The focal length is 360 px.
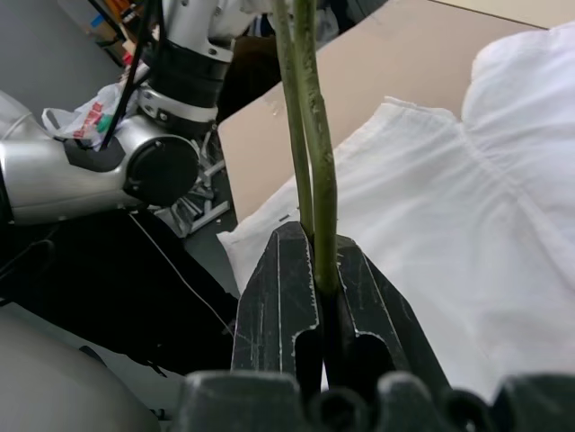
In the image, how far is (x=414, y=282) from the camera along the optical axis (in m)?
0.263

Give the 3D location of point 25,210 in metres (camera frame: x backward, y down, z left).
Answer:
(-0.287, -0.004, 0.211)

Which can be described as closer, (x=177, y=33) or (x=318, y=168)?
(x=318, y=168)

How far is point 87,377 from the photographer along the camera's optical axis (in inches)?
9.18

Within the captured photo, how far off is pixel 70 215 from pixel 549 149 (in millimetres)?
396

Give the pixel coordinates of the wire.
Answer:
[311,108]

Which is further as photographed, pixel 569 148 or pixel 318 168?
pixel 569 148

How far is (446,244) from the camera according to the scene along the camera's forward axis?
267 mm

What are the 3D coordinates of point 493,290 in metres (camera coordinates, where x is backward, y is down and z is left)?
(-0.227, 0.049, -0.136)

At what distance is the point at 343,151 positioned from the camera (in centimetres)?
41.1

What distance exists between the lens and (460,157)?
0.307m

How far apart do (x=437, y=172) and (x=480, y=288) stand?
0.118 m

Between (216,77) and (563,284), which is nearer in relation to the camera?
(563,284)

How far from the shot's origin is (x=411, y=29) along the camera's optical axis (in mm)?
512

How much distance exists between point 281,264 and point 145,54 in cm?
27.4

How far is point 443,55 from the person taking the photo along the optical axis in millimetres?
427

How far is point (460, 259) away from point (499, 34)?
0.972 ft

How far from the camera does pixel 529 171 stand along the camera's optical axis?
0.262 metres
